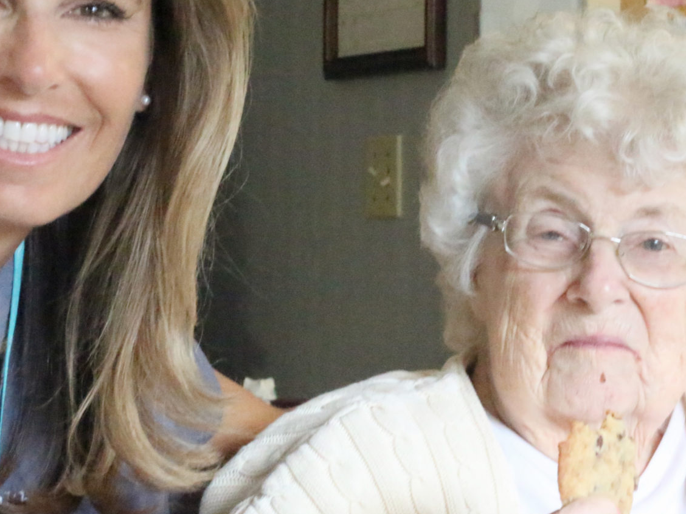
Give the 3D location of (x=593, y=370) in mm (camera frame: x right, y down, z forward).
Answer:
(258, 117, 1404)

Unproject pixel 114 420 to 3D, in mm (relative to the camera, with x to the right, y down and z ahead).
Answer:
(-258, 184, 1508)

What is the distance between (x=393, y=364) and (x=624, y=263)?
1.03 metres

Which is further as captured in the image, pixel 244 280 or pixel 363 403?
pixel 244 280

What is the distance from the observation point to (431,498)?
139 centimetres

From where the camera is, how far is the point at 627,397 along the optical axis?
55.8 inches

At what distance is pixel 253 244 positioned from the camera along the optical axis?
9.37 feet

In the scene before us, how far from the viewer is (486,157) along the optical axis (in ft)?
4.82

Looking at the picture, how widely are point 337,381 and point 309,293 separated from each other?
0.64 feet

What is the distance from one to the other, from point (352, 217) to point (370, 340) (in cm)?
23

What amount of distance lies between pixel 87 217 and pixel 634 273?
640 millimetres

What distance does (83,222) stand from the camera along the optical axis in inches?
63.0

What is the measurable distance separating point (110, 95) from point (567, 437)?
23.8 inches

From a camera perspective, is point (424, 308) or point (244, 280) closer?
point (424, 308)

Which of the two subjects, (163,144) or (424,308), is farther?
(424,308)

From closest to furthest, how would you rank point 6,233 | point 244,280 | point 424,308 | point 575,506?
point 575,506 < point 6,233 < point 424,308 < point 244,280

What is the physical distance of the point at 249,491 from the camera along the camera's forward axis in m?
1.49

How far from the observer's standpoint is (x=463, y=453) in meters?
1.42

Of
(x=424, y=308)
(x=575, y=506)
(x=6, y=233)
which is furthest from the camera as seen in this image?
(x=424, y=308)

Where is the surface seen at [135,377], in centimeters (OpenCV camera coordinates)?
(-24, 14, 155)

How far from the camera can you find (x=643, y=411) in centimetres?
144

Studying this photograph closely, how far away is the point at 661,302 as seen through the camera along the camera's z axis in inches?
55.6

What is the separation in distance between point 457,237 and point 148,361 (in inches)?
15.1
